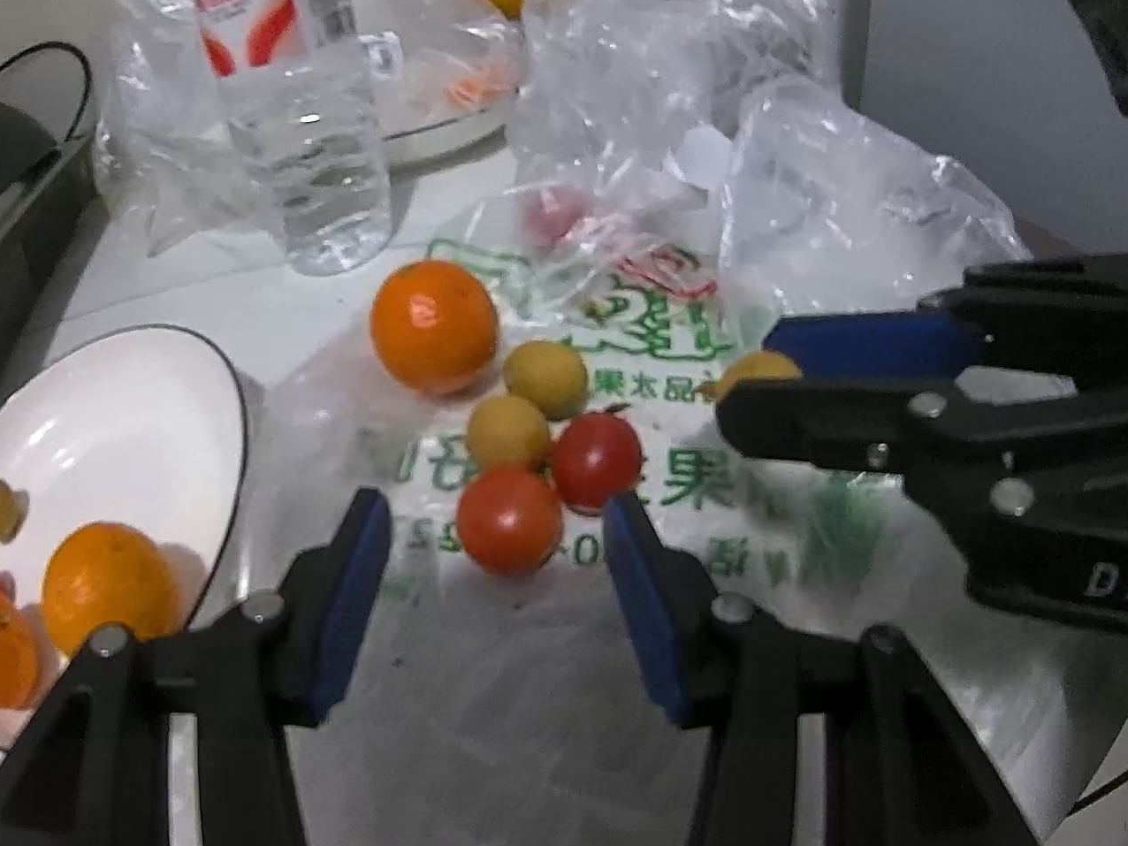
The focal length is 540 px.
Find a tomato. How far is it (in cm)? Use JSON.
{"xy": [508, 510], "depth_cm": 13.2}
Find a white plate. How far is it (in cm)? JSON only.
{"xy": [131, 430], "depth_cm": 18.8}
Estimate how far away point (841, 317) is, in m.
0.117
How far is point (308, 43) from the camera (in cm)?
18.0
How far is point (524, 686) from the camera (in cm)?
11.8
